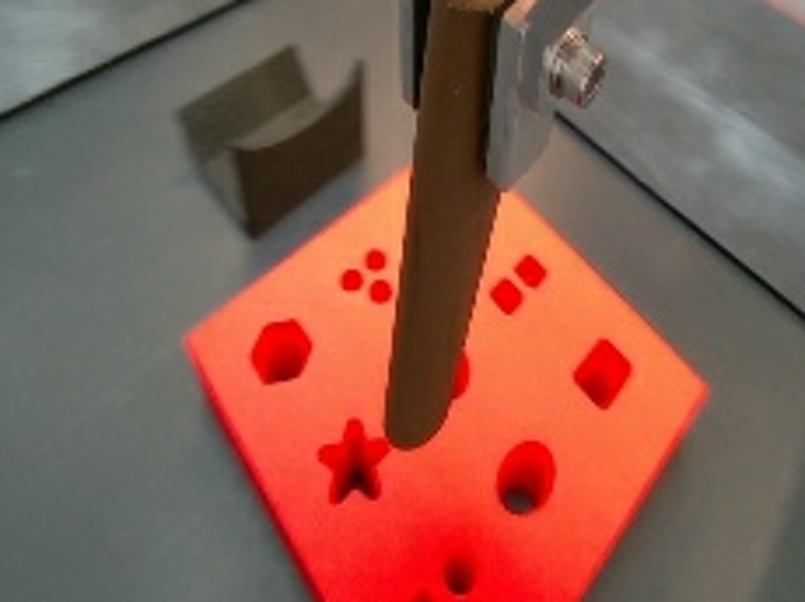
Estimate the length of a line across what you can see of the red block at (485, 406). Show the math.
Physical size ≈ 23.3 cm
Edges: (291, 554), (622, 302)
Size in pixels = √((622 − 291)² + (554 − 302)²) = 416 px
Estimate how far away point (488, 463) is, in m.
0.301
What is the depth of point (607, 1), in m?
0.526
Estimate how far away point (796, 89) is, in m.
0.450
